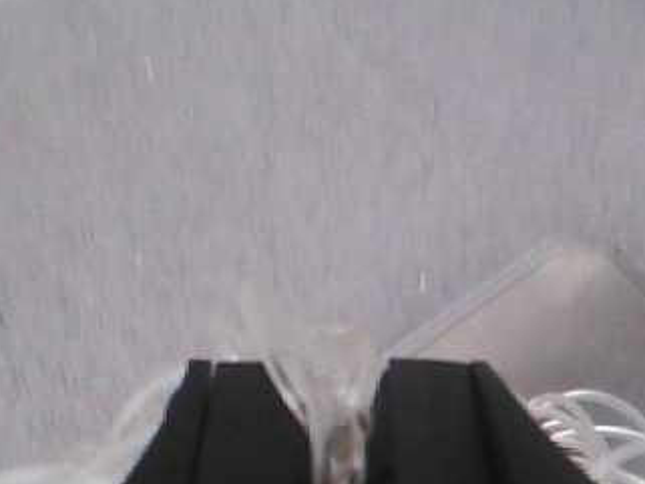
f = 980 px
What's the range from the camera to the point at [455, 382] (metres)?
Around 0.114 metres.

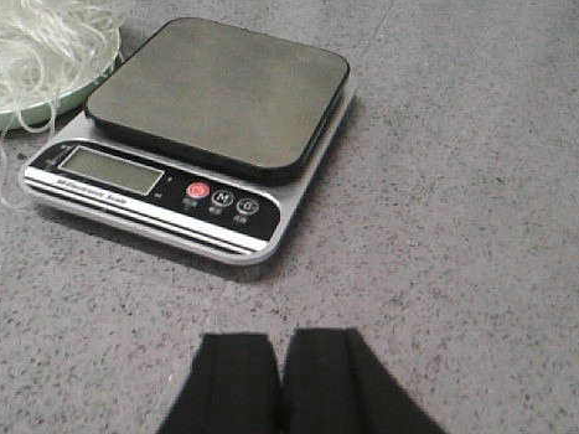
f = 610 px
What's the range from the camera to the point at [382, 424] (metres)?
Around 0.080 metres.

